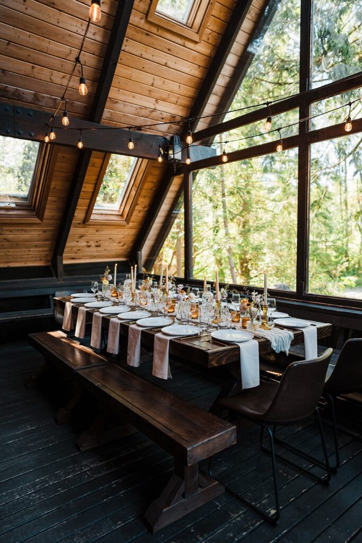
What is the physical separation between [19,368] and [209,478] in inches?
110

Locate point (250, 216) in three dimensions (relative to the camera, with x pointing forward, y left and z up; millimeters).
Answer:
(4590, -871, 683)

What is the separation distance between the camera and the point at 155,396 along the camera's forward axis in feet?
7.25

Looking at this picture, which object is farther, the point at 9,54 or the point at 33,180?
the point at 33,180

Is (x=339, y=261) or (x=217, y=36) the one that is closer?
(x=339, y=261)

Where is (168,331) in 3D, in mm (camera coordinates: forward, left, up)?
(2447, 84, -399)

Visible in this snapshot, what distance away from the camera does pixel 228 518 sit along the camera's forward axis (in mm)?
1854

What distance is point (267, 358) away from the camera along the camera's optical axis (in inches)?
135

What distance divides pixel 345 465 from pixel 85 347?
2.19m

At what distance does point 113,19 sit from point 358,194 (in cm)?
312

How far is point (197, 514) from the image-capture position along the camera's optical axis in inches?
74.1

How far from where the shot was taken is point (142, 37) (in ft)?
13.9

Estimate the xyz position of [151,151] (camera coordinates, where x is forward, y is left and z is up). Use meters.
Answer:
(5.03, 0.40, 1.64)

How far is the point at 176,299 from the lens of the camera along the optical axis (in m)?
3.01

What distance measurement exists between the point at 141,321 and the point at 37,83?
10.1 ft

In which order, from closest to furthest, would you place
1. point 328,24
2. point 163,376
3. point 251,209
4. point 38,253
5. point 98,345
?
point 163,376 → point 98,345 → point 328,24 → point 251,209 → point 38,253

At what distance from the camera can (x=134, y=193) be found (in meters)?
5.65

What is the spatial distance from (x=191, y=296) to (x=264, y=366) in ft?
3.08

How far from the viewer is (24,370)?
4.01m

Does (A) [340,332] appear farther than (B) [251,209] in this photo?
No

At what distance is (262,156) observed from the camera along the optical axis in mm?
4395

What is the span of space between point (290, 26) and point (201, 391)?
4.00 meters

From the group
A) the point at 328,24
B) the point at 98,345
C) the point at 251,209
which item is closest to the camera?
the point at 98,345
